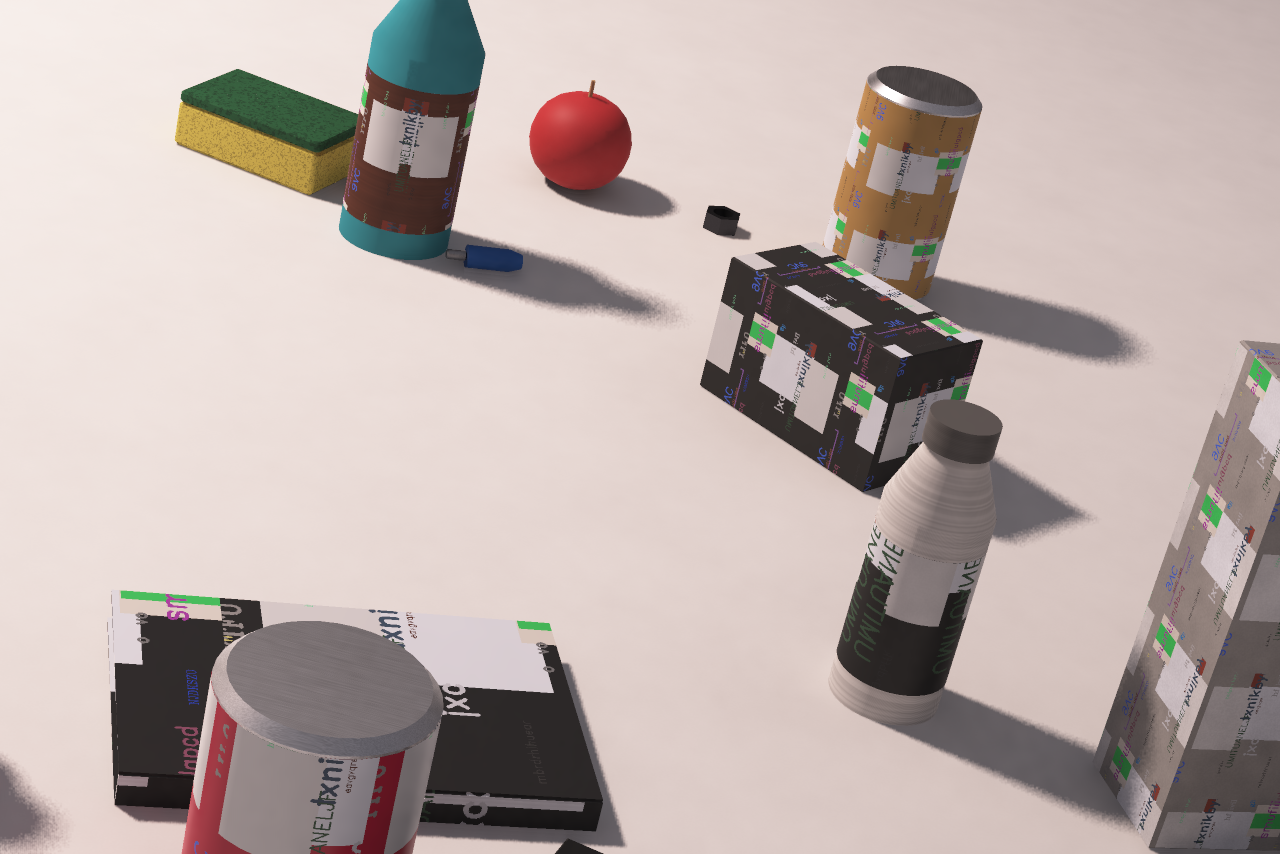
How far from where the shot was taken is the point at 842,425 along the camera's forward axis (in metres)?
1.276

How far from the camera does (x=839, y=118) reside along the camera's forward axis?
1759 millimetres

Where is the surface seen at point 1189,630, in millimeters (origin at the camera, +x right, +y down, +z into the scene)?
(215, 80, 1030)

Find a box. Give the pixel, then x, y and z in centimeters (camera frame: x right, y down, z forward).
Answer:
(834, 359), at (9.4, -3.3, 127.2)

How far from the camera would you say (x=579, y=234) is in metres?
1.485

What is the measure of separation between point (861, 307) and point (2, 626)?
18.38 inches

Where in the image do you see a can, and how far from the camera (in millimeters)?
[903, 175], 1450 millimeters

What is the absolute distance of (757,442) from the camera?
4.261 feet

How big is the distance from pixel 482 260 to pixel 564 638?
0.361 metres

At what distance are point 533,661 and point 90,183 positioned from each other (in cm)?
48.9

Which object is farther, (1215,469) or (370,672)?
(1215,469)

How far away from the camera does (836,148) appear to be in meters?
1.705

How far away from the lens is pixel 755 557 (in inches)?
47.00

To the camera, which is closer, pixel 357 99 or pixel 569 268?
pixel 569 268

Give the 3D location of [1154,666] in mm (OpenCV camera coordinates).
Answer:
(206, 96, 1054)

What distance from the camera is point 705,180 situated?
1603 millimetres

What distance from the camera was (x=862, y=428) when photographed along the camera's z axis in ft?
4.155

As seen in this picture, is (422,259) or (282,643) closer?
(282,643)

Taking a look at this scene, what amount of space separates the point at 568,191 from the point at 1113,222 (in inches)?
14.94
